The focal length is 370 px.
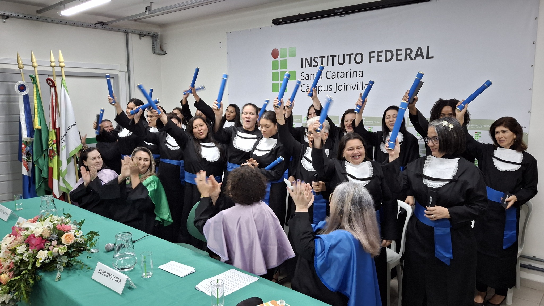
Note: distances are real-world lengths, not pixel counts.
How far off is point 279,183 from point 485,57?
2.18 m

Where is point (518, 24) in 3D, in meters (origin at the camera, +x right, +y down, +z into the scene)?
(2.10, -1.10, 3.15)

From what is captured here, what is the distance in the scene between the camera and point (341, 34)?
4254 mm

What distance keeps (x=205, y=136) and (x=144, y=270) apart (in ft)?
6.15

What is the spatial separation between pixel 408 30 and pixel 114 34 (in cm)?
447

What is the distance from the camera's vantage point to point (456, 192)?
2061 mm

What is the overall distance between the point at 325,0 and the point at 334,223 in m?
3.42

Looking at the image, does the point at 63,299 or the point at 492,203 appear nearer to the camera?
the point at 63,299

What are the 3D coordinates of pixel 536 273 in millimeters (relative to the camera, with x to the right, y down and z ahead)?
(2355, 1071, 3301)

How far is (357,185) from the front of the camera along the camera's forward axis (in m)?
1.72

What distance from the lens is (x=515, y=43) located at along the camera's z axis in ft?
10.4

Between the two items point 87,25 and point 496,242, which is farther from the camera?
point 87,25

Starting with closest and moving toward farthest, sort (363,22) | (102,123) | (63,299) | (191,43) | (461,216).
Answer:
(63,299), (461,216), (363,22), (102,123), (191,43)

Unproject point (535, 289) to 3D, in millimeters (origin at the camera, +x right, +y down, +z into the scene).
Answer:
(2237, 1160, 3150)

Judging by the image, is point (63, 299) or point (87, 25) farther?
point (87, 25)

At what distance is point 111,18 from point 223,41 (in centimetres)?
183

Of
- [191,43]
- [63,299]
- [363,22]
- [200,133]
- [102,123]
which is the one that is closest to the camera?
[63,299]

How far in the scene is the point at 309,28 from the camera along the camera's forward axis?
14.8 feet

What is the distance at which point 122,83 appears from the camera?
6.02 metres

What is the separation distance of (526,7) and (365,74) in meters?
1.52

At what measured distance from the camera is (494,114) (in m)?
3.32

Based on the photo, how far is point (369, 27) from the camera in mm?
4031

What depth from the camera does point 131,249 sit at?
5.74 ft
